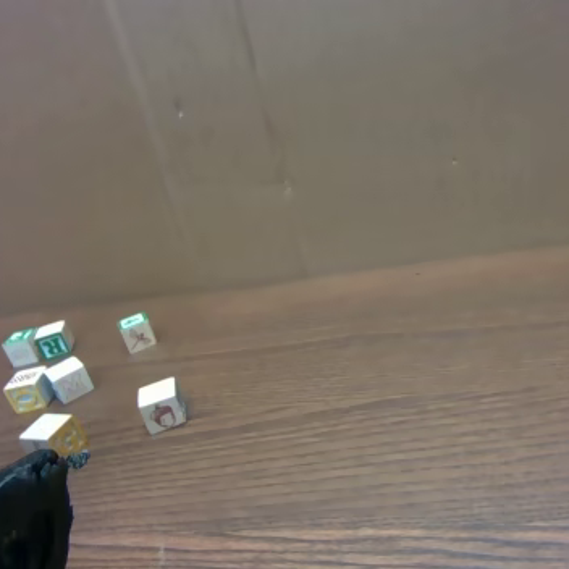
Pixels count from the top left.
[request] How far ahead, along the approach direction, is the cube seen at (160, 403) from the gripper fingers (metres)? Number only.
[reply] 0.269
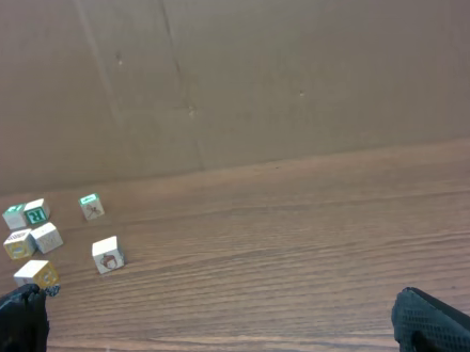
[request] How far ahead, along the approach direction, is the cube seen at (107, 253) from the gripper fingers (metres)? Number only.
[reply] 0.269
